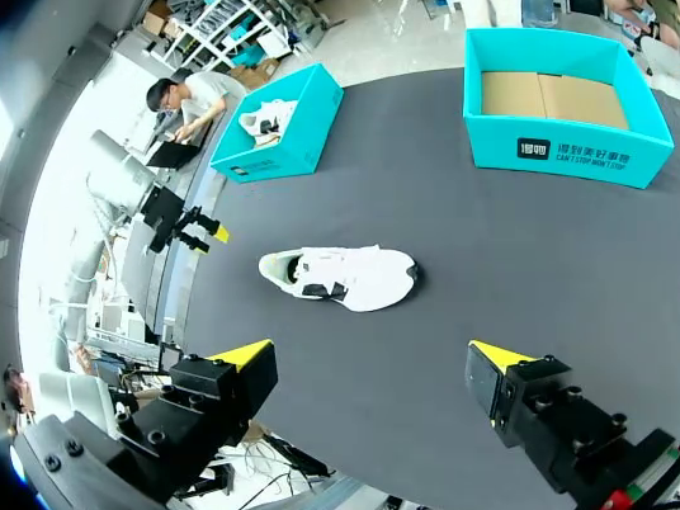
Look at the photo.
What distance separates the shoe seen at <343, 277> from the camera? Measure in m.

0.463 metres or so.

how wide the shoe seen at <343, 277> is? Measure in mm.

About 101 millimetres.

